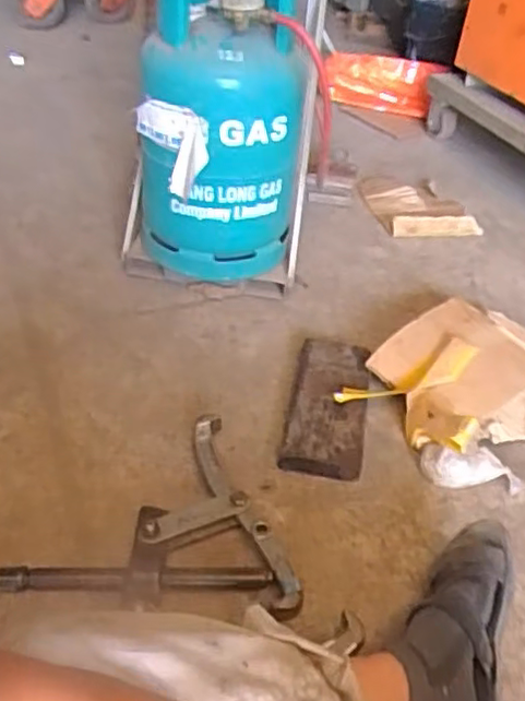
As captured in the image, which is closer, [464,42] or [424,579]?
[424,579]

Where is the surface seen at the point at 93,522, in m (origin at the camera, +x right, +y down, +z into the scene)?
(-0.229, 0.232, 0.965)

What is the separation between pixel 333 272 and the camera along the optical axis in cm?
153.3

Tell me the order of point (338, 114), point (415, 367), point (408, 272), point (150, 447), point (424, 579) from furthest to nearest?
point (338, 114) > point (408, 272) > point (415, 367) > point (150, 447) > point (424, 579)

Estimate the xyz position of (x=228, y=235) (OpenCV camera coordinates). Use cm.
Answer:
(-6.4, -21.8, 131.3)

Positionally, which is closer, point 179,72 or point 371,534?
point 371,534

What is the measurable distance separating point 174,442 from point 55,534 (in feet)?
0.716

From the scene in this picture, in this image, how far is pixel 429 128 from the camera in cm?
217.7

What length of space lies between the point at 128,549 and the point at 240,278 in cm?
63.0

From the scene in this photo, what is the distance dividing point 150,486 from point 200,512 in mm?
117

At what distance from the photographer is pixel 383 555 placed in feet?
3.105

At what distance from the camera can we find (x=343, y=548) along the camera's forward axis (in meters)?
0.951

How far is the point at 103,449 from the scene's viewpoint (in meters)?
1.040

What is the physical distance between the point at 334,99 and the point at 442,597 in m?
2.011

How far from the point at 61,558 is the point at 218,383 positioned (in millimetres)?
399

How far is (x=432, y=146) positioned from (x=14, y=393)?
5.030ft

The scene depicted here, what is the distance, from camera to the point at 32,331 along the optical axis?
1.291 meters

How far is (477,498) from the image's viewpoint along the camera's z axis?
1.031 metres

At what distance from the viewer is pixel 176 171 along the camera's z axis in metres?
1.221

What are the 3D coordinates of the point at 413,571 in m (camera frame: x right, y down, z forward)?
(0.198, 0.290, 0.928)

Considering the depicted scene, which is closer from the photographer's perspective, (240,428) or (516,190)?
(240,428)

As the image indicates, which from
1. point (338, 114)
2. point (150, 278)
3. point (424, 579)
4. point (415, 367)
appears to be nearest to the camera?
point (424, 579)

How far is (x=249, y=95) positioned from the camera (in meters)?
1.150
